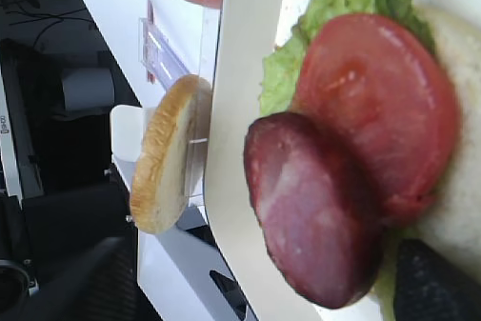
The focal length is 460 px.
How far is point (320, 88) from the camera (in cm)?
13.1
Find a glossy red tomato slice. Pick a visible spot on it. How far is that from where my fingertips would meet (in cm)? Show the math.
Where the fingertips would meet: pixel (263, 275), depth: about 11.9 cm
Glossy red tomato slice: pixel (370, 84), depth: about 11.9 cm
Forward = object depth - fingertip depth = 11.9 - 11.9 = 0.0 cm
Right of the fingertips: about 2.7 cm
Down from the fingertips: about -4.9 cm
Distance = sqrt(forward^2 + right^2 + down^2) = sqrt(0.0^2 + 2.7^2 + (-4.9)^2) = 5.6 cm
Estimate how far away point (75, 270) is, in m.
0.099
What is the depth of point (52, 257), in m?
0.395
